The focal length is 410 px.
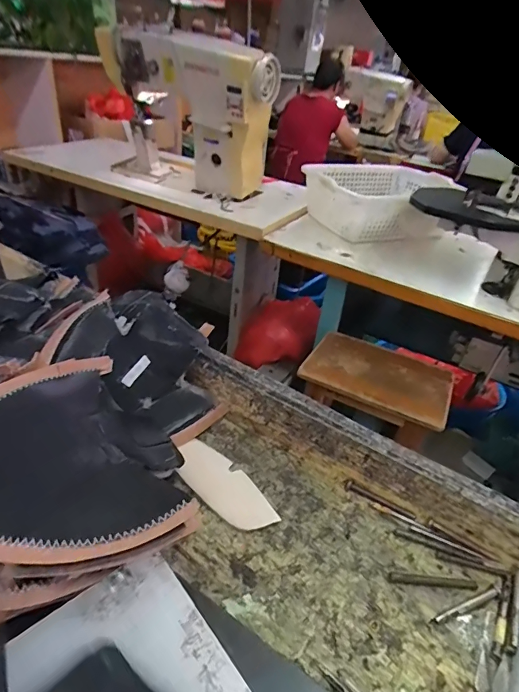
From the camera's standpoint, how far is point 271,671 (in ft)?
1.057

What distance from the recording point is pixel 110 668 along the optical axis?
0.932 ft

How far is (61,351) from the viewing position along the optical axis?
496 mm

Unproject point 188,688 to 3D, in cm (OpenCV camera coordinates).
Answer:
(-5.0, 24.0, 28.5)

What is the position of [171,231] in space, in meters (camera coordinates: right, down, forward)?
(-0.501, -0.654, 2.325)

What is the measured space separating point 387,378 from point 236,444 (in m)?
0.621

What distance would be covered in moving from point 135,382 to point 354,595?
1.152 feet

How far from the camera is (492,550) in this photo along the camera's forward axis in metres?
0.440

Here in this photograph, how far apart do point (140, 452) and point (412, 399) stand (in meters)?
0.749

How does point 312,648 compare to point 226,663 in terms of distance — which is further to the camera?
point 312,648

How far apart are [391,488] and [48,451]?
37.3cm

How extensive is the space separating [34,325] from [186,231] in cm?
199.3

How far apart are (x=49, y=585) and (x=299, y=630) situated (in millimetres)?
220

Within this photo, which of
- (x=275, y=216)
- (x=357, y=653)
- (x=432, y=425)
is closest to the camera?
(x=357, y=653)

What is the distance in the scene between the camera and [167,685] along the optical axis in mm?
283

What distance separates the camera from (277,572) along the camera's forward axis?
0.412 m

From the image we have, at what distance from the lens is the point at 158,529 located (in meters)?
0.359

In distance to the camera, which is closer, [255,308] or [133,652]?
[133,652]

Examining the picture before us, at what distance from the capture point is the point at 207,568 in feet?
1.345

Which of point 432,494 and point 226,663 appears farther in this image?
point 432,494

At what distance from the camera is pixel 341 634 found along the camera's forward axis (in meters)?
0.371

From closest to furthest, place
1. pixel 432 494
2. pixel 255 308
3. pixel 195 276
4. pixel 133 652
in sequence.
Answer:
pixel 133 652, pixel 432 494, pixel 255 308, pixel 195 276

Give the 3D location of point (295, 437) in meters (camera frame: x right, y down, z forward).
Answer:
(0.047, 0.118, 0.529)
